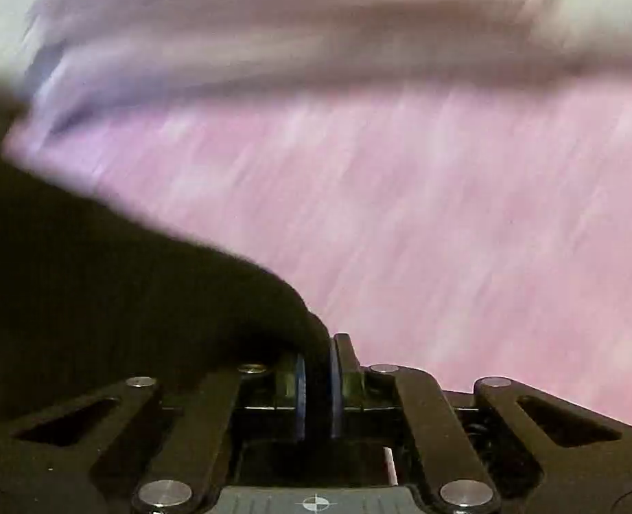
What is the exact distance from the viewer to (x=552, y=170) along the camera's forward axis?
0.527 meters

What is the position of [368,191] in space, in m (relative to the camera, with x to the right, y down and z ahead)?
(0.057, -0.071, 0.553)

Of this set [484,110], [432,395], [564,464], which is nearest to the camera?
[564,464]

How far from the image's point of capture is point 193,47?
65.7cm

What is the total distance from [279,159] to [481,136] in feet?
0.804

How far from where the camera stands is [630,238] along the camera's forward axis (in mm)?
452

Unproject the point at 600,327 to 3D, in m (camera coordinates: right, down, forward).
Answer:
(0.252, 0.066, 0.402)

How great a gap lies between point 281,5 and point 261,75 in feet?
0.350

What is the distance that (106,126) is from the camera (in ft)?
2.357

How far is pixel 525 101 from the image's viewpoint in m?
0.607

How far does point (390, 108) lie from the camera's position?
635 millimetres

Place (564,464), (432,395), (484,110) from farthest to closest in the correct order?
(484,110)
(432,395)
(564,464)

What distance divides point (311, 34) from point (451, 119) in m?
0.214

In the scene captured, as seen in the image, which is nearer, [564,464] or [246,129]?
[564,464]

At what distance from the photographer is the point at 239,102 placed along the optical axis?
69.1 centimetres

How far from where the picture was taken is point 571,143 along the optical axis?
0.547 m

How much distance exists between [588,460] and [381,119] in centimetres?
59.8

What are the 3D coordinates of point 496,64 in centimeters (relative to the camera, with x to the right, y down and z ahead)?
(23.6, -24.8, 60.5)

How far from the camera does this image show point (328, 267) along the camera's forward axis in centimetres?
49.8

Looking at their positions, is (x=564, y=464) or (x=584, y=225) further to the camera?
(x=584, y=225)

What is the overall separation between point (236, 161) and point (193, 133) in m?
0.098

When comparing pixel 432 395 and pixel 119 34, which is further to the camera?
pixel 119 34

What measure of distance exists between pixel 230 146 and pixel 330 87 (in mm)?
164
